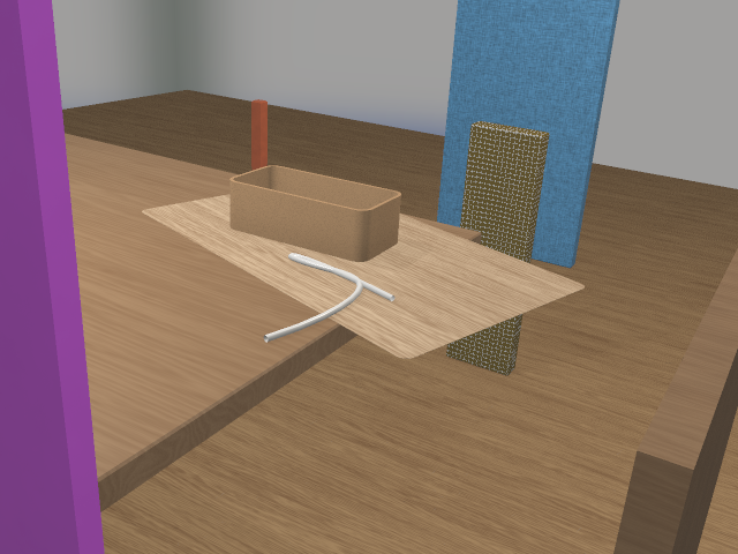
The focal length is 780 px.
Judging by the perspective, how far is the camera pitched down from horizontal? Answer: 23°
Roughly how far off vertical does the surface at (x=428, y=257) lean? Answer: 90°
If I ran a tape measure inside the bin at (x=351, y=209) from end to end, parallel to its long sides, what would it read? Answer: 20.1 centimeters
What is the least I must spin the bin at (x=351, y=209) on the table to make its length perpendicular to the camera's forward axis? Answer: 30°
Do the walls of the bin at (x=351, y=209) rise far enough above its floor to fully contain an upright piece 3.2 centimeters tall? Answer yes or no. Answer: Yes
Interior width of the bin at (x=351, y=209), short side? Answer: 9.4 centimeters
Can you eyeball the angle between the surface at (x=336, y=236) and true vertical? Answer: 0°
